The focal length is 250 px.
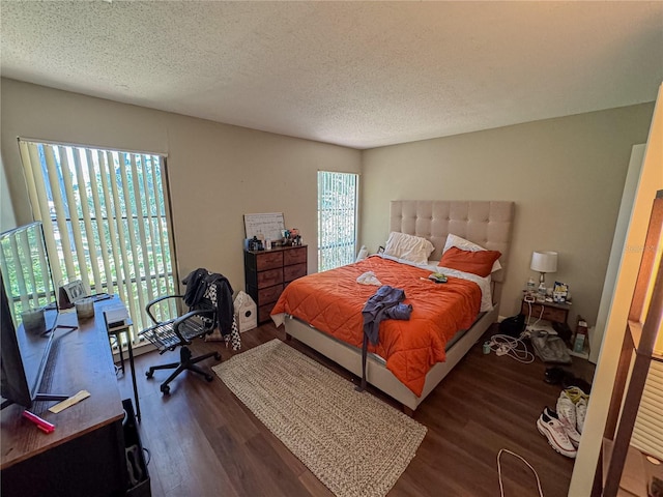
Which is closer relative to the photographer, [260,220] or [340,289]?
[340,289]

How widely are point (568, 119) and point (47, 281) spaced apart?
4948mm

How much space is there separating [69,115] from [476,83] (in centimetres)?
337

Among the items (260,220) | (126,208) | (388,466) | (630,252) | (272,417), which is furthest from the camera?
(260,220)

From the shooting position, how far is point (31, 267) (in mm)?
1570

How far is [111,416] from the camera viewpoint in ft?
3.29

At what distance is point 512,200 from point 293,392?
11.0 feet

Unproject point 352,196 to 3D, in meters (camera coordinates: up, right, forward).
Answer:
(1.01, 0.41, 4.94)

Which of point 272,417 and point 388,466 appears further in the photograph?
point 272,417

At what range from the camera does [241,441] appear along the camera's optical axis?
5.78 feet

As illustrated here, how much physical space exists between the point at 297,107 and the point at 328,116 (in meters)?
0.42

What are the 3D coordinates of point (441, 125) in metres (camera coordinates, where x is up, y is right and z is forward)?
(1.51, 1.36, 3.14)

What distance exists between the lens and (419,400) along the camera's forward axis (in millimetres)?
1953

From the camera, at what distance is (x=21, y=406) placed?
40.1 inches

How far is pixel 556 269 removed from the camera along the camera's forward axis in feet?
9.53

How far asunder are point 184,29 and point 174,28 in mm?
51

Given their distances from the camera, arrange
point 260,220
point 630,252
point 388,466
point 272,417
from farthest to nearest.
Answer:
point 260,220 > point 272,417 > point 388,466 > point 630,252

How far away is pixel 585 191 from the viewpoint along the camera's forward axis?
2.71 meters

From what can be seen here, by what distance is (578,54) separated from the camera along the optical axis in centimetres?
156

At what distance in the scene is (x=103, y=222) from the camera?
7.89 ft

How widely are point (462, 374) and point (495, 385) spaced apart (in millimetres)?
268

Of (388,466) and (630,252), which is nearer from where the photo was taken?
(630,252)

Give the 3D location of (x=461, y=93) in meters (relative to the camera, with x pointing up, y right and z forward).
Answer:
(1.32, 1.11, 2.17)
